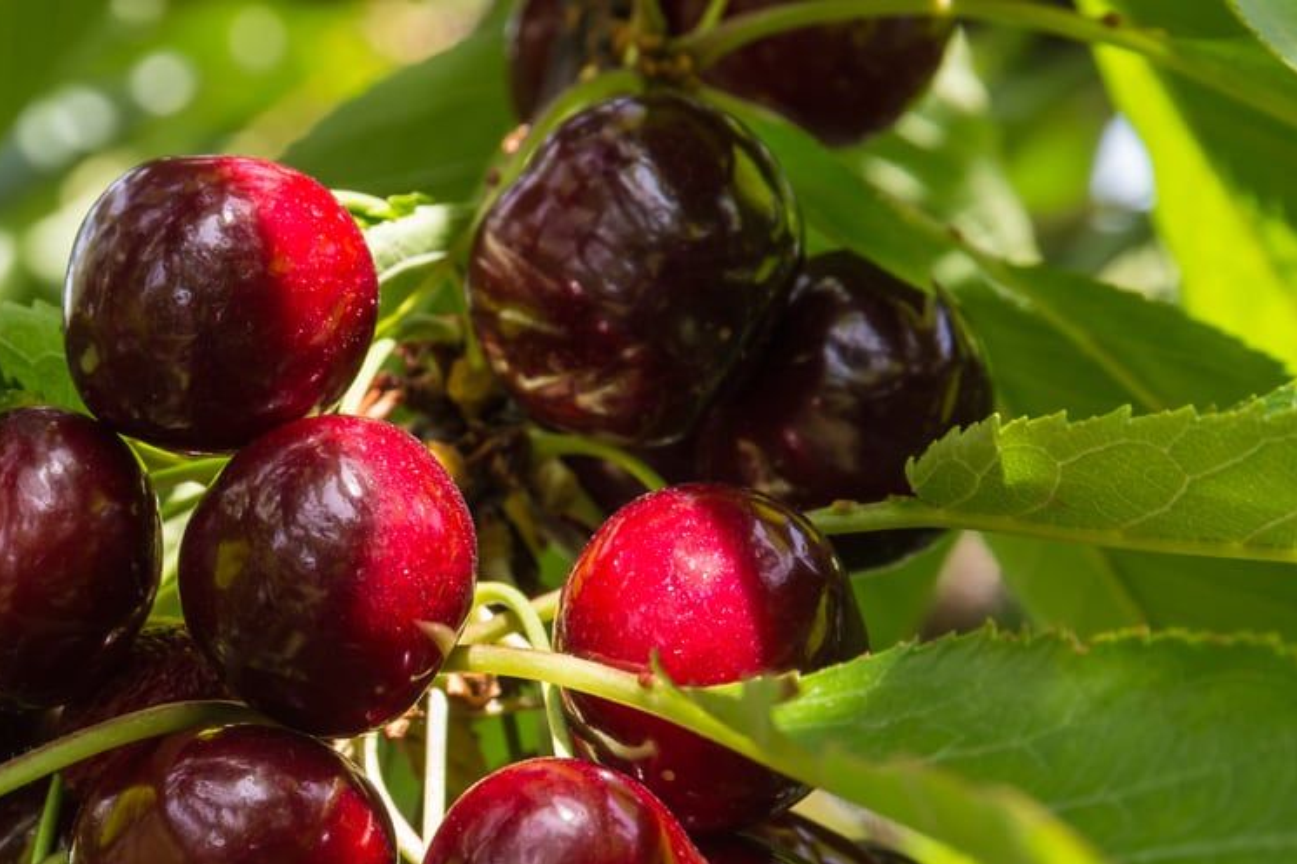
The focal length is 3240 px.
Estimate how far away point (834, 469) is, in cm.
26.1
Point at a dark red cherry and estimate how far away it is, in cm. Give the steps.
Location: (629, 269)
Edges: (533, 418), (730, 121)
Apparent size = √((730 - 533)² + (418 - 121)²) = 356 px
Physical size ≈ 2.8 cm
Depth = focal length × physical size / apparent size = 3240 × 2.8 / 356 = 25.5 cm
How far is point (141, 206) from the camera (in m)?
0.24
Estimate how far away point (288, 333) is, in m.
0.24
